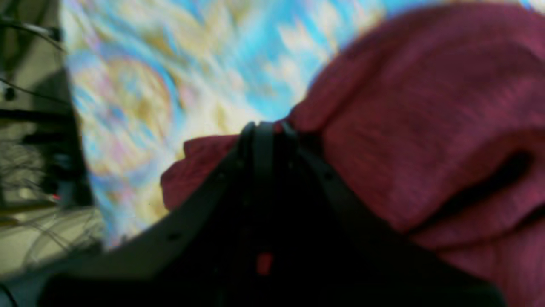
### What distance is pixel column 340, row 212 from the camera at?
66 millimetres

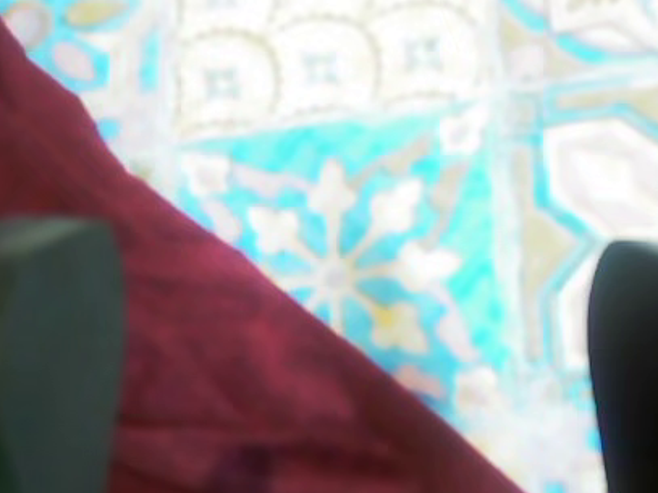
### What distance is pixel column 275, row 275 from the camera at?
241 millimetres

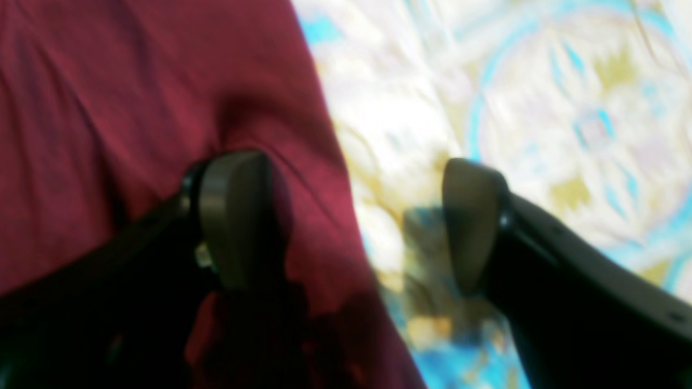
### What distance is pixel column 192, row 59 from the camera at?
115 millimetres

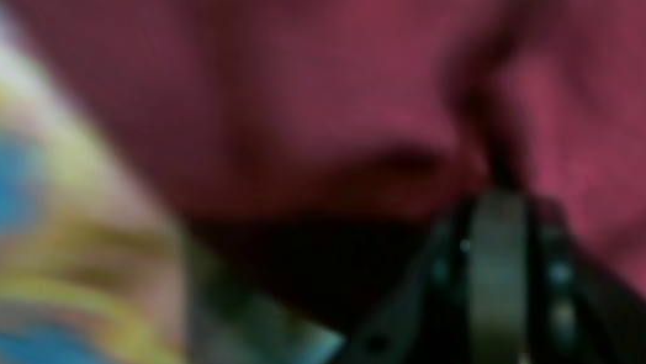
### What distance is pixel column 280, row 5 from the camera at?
124 millimetres

